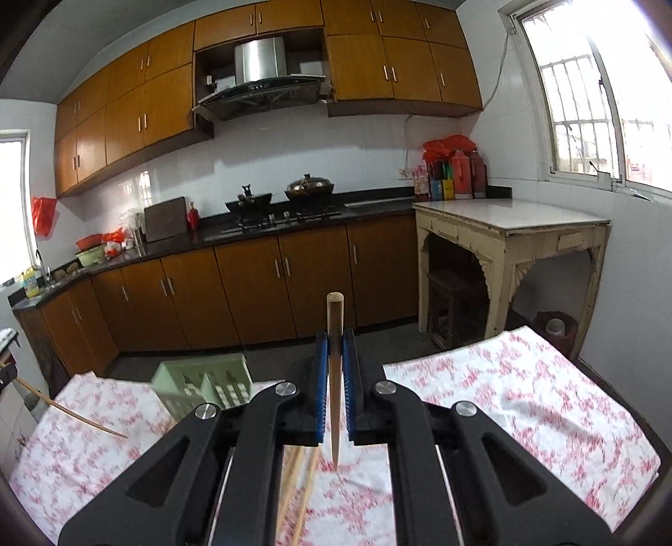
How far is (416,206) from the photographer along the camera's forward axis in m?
1.348

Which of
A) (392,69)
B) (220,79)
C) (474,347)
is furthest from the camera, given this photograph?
(220,79)

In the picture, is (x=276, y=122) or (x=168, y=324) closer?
(x=168, y=324)

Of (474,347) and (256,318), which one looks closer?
(474,347)

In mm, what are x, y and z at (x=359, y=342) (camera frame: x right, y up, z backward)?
(147, -431, -1568)

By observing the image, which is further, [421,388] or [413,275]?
[413,275]

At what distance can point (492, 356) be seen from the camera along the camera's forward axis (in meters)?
0.433

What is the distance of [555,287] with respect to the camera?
3.783 ft

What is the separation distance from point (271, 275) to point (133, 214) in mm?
1454

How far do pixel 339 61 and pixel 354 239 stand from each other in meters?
1.176

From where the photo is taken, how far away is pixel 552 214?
807 millimetres

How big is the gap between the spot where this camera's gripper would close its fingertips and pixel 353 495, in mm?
259

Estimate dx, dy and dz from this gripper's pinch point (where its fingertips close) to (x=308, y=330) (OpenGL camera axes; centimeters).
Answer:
(-17.6, -32.2, -146.2)

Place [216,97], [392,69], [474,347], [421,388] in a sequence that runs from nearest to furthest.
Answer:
[421,388]
[474,347]
[216,97]
[392,69]

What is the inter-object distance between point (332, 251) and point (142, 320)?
1414 mm

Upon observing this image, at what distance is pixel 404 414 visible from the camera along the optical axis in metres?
0.067

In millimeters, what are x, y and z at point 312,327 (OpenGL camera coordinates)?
(-145, -341, -1589)

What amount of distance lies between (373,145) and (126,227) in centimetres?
216.0

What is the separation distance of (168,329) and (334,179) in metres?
1.611

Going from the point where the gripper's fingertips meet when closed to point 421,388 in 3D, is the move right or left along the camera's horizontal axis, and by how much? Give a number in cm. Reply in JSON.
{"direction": "right", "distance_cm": 14.7}

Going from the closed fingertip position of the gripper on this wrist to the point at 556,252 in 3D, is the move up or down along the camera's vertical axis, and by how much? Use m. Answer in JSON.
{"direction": "up", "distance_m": 0.112}

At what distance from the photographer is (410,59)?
126.5 cm

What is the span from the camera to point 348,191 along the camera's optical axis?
1891 millimetres

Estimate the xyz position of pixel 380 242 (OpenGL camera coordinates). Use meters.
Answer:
(0.252, 0.171, -1.456)

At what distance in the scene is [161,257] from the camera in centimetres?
131.5

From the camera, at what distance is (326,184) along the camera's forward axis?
1534 mm

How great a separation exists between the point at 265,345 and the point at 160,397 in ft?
4.778
